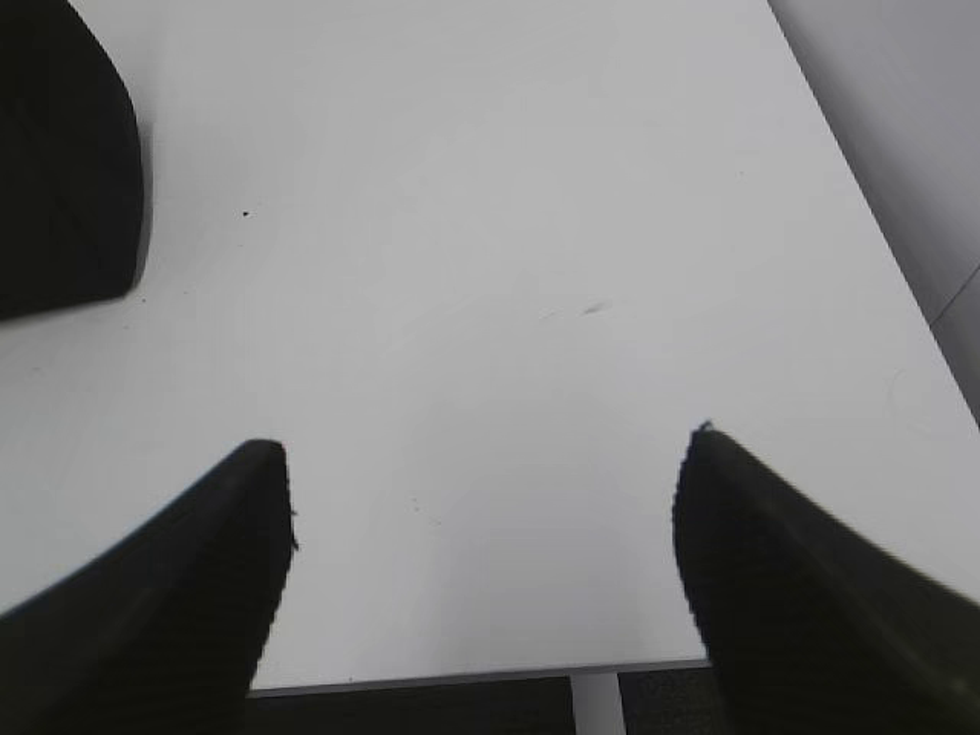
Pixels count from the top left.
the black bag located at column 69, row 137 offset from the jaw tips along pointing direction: 27 centimetres
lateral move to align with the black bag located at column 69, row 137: left by 19 centimetres
